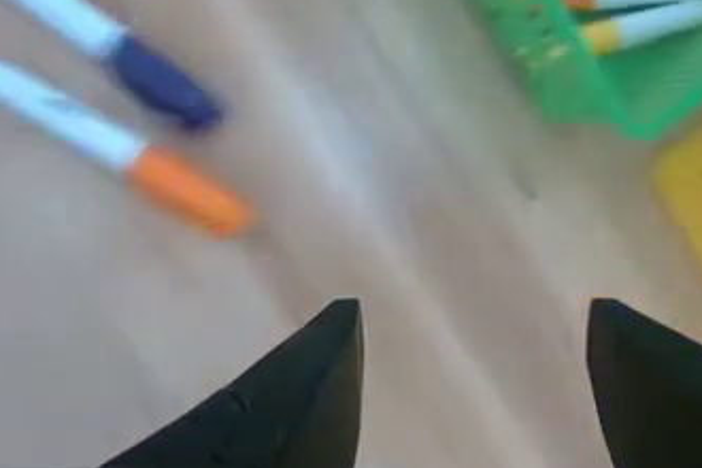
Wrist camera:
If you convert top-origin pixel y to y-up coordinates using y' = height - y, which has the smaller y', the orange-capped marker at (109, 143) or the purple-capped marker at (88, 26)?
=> The orange-capped marker.
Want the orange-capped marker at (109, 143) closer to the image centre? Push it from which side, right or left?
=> Left.
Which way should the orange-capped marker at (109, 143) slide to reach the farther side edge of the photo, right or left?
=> Right.
